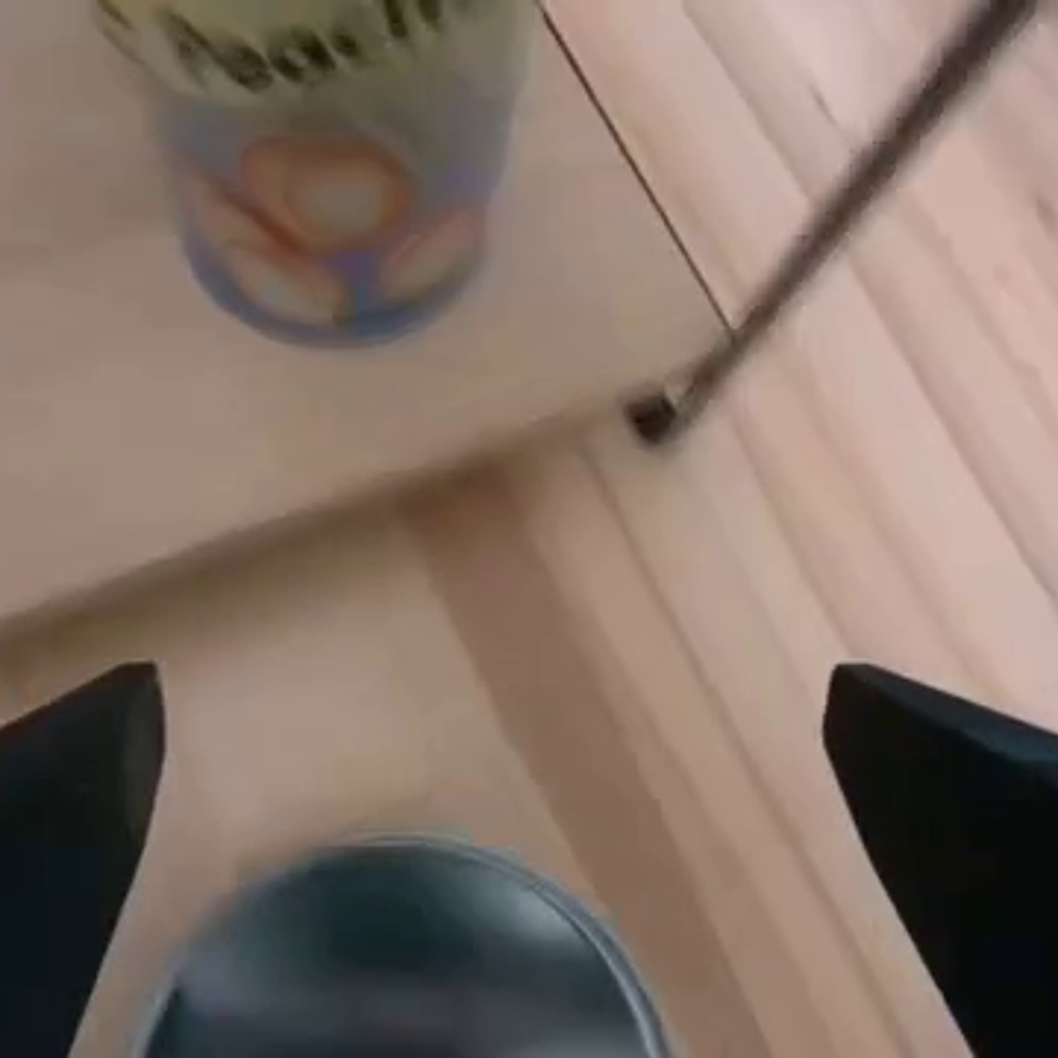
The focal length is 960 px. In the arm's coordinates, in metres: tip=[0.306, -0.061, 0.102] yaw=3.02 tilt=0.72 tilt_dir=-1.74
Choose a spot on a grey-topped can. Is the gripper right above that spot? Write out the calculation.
Grey-topped can: pixel (401, 941)
Going straight down, the gripper lands at: (446, 792)
Error right in the picture ≈ -0.010 m
Error up in the picture ≈ -0.029 m
Picture right, in the arm's axes = (cos(yaw), sin(yaw)) = (cos(3.02), sin(3.02)) = (-0.993, 0.121)
Picture up, in the arm's axes = (-sin(yaw), cos(yaw)) = (-0.121, -0.993)
Move = error right × picture right + error up × picture up = -0.010 × (-0.993, 0.121) + (-0.029) × (-0.121, -0.993) = (0.013, 0.028) m
Goal = tip + move = (0.306, -0.061) + (0.013, 0.028) = (0.319, -0.033) m
Length of the move = √(0.013² + 0.028²) = 0.031 m
Lined up (within 0.02 m)? 0.031 ≥ 0.02, so no
